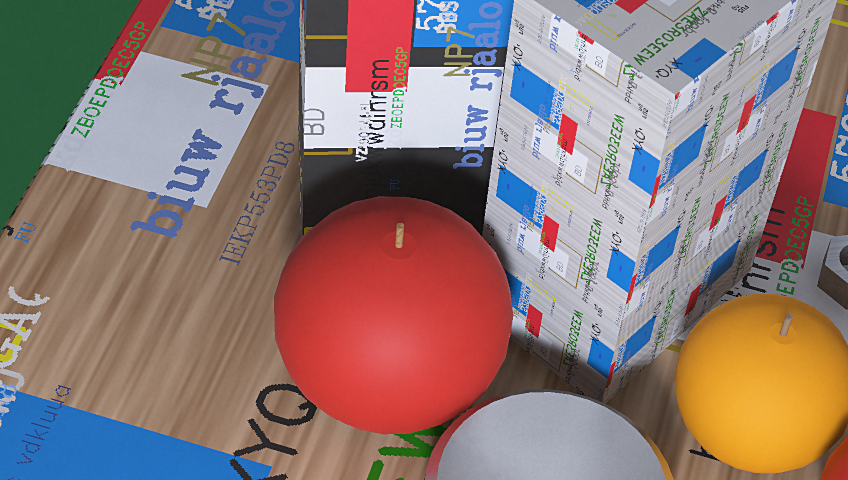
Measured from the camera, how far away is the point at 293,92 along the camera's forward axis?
2.512 ft

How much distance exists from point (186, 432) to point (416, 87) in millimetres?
148

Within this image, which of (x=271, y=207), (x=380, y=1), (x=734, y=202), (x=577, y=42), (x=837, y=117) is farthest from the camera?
(x=837, y=117)

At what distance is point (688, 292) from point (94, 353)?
0.718 ft

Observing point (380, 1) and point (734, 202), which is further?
point (734, 202)

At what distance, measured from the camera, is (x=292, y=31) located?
788 mm

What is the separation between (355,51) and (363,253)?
0.070 m

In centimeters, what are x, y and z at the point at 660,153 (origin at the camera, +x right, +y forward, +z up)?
(7.3, 56.6, 2.7)

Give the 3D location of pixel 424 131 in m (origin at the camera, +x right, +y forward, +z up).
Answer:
(0.000, 0.660, 0.039)

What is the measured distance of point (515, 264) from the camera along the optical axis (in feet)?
2.163

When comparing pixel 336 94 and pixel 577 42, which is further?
pixel 336 94

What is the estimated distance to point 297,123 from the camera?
755 mm

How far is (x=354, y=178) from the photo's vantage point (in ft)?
2.222

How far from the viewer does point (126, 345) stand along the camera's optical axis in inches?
26.72

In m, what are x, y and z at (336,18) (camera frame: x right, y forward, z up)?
(-0.029, 0.614, 0.074)

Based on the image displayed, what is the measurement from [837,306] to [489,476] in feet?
0.586

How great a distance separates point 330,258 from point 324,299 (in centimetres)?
1.5

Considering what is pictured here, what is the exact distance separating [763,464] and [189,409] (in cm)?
20.4

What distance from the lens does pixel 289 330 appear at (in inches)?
24.55

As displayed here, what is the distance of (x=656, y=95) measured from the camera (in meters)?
0.552

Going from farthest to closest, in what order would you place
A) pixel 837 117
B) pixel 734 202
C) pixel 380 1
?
pixel 837 117, pixel 734 202, pixel 380 1

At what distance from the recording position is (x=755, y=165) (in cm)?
64.5

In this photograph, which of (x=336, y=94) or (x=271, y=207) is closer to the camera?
(x=336, y=94)
